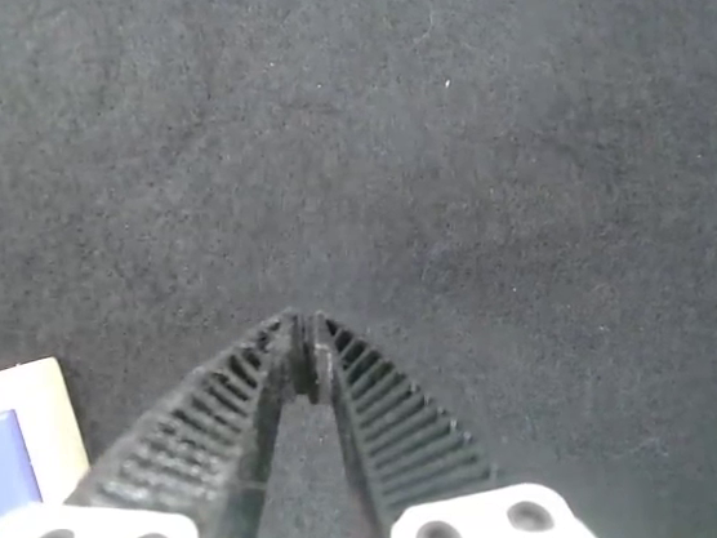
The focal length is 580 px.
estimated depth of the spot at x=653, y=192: 16 cm.
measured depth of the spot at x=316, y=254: 16 cm.
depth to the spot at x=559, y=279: 16 cm.
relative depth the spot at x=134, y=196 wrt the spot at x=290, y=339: 4 cm.
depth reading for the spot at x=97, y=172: 16 cm.
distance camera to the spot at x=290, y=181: 16 cm.
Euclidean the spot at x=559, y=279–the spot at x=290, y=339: 8 cm.
